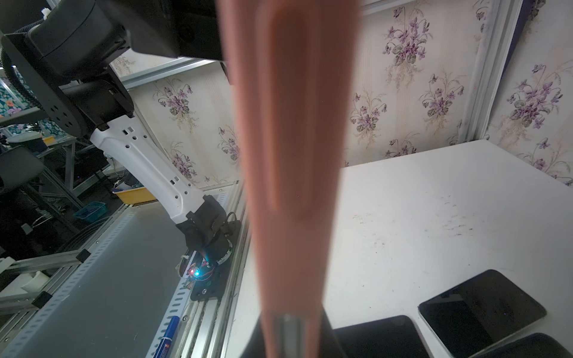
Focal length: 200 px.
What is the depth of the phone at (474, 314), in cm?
30.3
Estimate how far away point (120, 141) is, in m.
0.338
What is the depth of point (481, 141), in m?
0.600
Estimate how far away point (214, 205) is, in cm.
45.7
